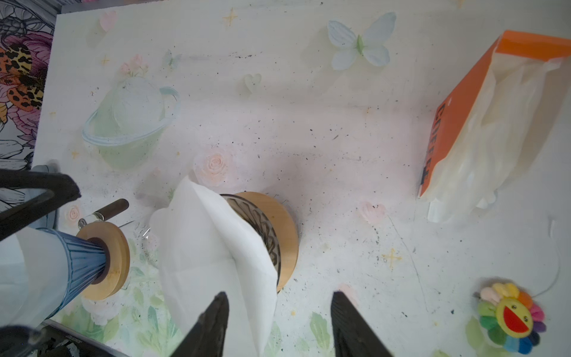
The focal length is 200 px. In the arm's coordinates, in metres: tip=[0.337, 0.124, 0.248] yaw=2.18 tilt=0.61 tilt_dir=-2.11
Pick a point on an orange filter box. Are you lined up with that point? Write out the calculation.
Orange filter box: pixel (449, 109)
Where the gripper would land, going straight down: (318, 234)
Offset right in the picture ~ 0.163 m
Offset up in the picture ~ 0.150 m
Picture right, in the arm's axes = (cos(yaw), sin(yaw)) = (cos(2.18), sin(2.18)) = (-0.572, 0.820)
Picture up, in the arm's axes = (-sin(yaw), cos(yaw)) = (-0.820, -0.572)
Move = offset right * picture right + offset up * picture up = 0.163 * (-0.572, 0.820) + 0.150 * (-0.820, -0.572) = (-0.216, 0.048) m
Target = tip + move = (0.337, 0.124) + (-0.216, 0.048) = (0.121, 0.172) m
Length of the move = sqrt((-0.216)**2 + 0.048**2) = 0.221 m
Lined up (within 0.02 m)? 0.221 >= 0.02, so no
